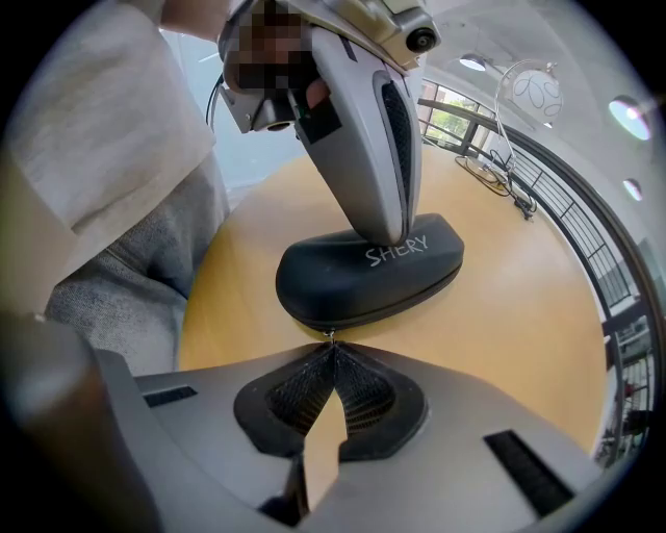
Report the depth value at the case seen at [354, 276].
Around 92 mm

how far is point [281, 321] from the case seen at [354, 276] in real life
Around 79 mm

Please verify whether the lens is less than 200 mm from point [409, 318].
Yes

